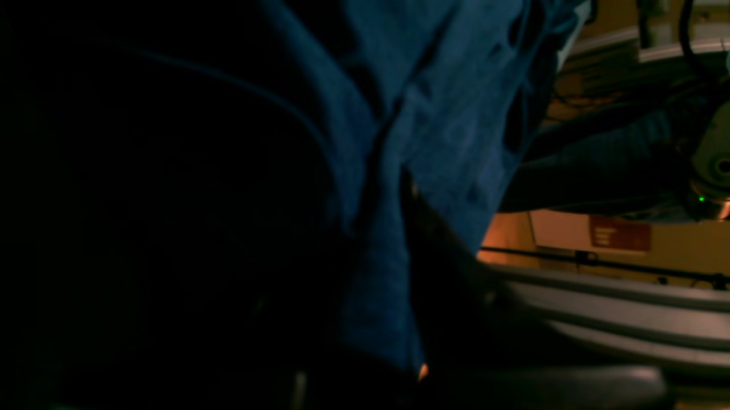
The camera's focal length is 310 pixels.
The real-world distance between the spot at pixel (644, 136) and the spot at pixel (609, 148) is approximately 0.06 m.
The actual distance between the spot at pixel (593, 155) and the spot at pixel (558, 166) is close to 0.08 m.
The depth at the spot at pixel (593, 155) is 0.72 m.
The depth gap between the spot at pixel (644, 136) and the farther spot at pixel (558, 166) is 0.14 m.
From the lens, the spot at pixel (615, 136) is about 0.70 m away.
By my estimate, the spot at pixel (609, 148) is 0.70 m from the camera.
